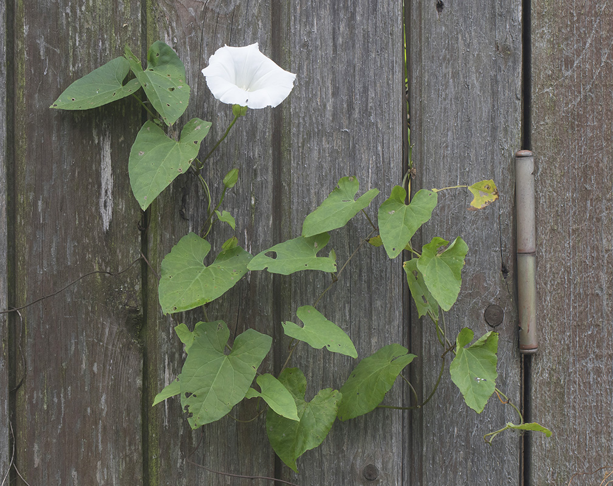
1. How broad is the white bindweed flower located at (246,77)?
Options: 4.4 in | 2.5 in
2.5 in
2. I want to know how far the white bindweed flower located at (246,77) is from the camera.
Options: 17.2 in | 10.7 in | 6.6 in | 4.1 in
17.2 in
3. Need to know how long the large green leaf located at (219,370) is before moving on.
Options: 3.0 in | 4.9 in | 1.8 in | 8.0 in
3.0 in
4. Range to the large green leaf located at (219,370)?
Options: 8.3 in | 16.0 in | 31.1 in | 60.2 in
16.0 in
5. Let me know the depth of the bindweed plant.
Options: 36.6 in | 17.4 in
17.4 in
